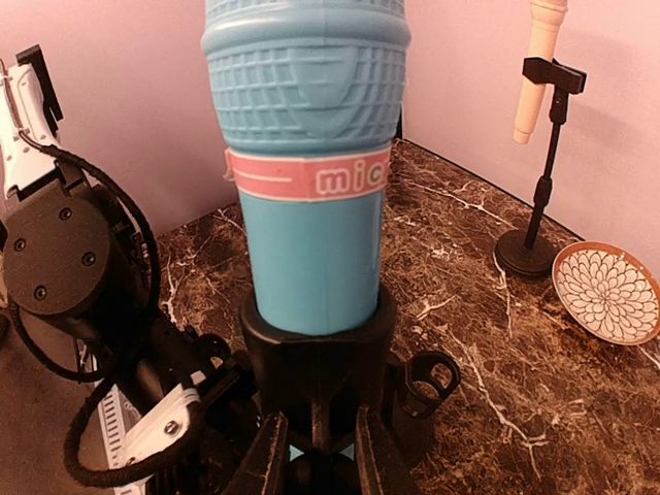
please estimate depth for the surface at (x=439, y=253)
563 millimetres

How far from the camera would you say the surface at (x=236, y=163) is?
73 millimetres

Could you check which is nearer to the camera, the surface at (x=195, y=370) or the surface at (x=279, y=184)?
The surface at (x=279, y=184)

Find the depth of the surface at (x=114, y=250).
135 millimetres

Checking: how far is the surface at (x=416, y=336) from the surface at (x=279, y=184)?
428 millimetres

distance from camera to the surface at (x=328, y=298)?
80 millimetres

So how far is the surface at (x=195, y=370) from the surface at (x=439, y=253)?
469 millimetres

